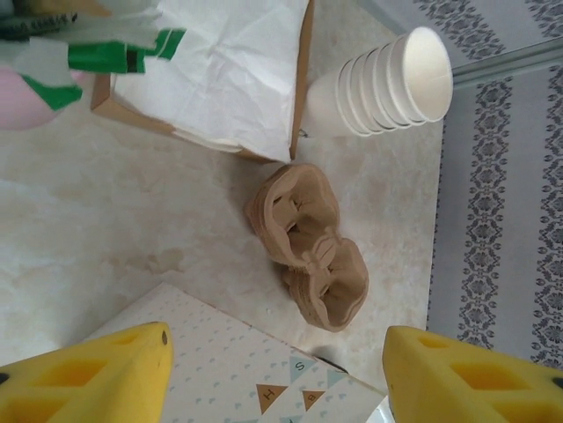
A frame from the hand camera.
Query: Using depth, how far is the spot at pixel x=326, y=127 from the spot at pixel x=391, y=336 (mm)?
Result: Best guess: 346 mm.
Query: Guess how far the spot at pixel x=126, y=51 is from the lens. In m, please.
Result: That's 0.140 m.
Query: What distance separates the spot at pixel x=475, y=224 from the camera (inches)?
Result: About 29.4 in.
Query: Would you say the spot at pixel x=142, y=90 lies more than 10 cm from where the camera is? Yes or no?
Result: Yes
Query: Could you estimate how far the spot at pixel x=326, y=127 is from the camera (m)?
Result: 0.408 m or so.
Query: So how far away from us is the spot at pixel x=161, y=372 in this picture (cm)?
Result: Roughly 8.7 cm from the viewpoint.
